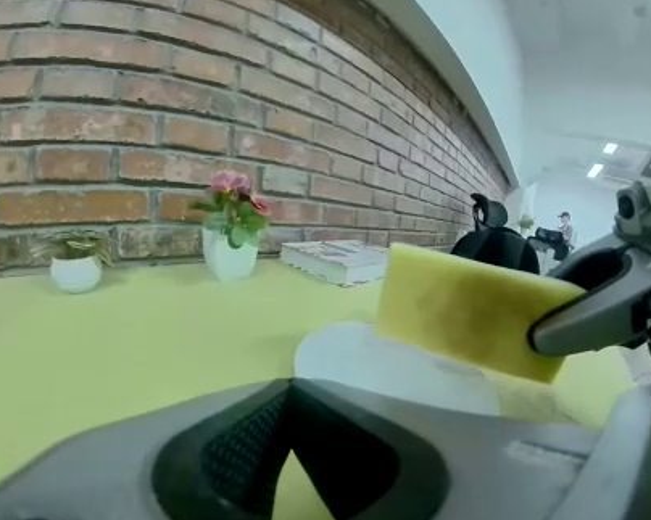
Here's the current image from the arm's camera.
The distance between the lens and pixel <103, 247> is 21 centimeters.
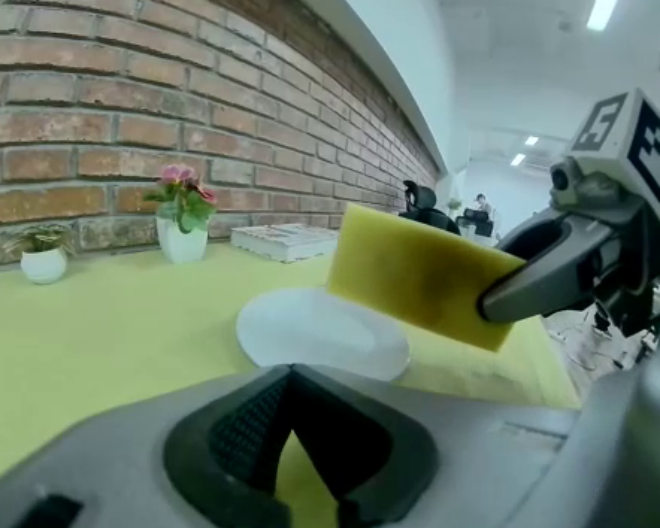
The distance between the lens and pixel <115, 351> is 12 centimeters.
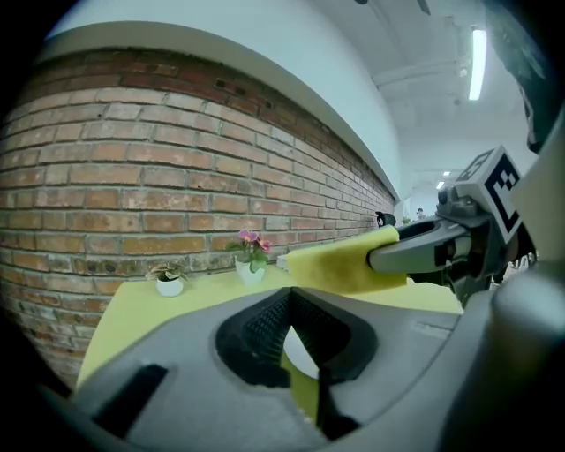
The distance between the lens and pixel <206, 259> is 35 centimeters.
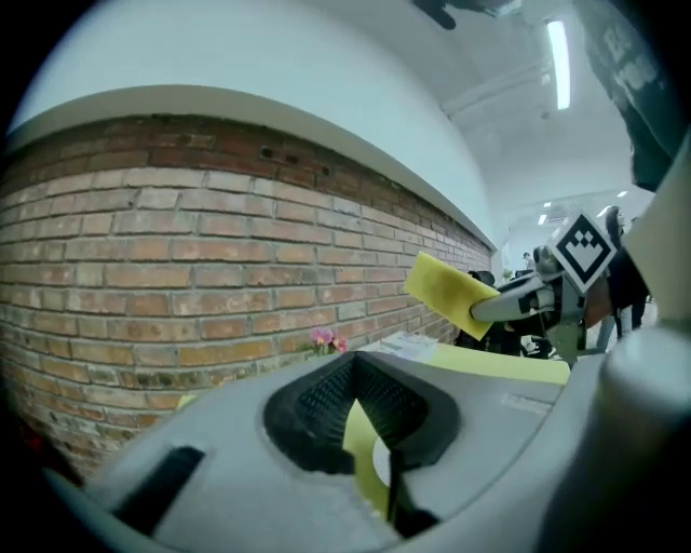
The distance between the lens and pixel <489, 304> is 17 centimeters.
